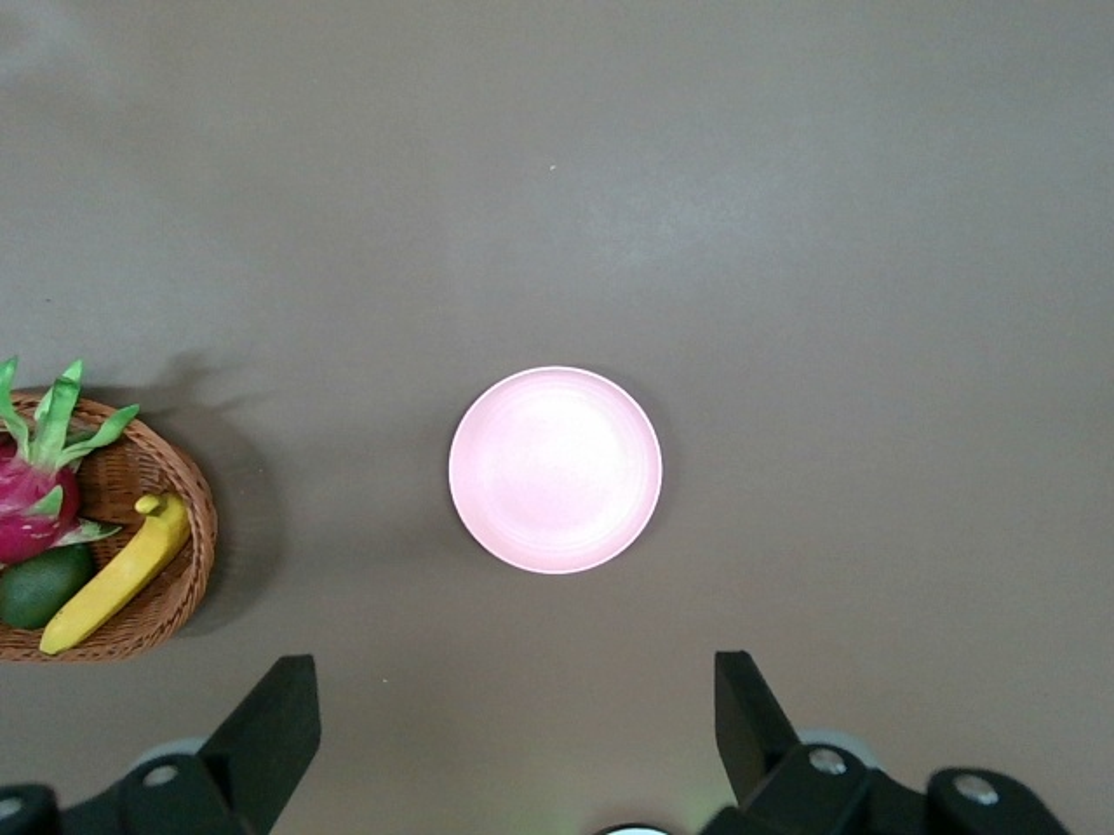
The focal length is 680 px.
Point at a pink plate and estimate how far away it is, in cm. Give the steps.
Position in the image: (554, 460)
Edges: (449, 470), (660, 470)
Span in pixels = 660 - 449 = 211 px
Actual span ≈ 19.6 cm
Distance from the camera = focal length * actual span / span in pixels = 680 * 19.6 / 211 = 63.2 cm
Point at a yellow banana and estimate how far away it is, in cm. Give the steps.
Position in the image: (164, 531)
Edges: (68, 648), (179, 497)
Span in pixels = sqrt((179 - 68)^2 + (648 - 497)^2) = 187 px
Actual span ≈ 16.8 cm
Distance from the camera = focal length * actual span / span in pixels = 680 * 16.8 / 187 = 61.1 cm
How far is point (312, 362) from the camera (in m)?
0.631
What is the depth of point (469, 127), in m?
0.596
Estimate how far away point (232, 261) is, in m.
0.616
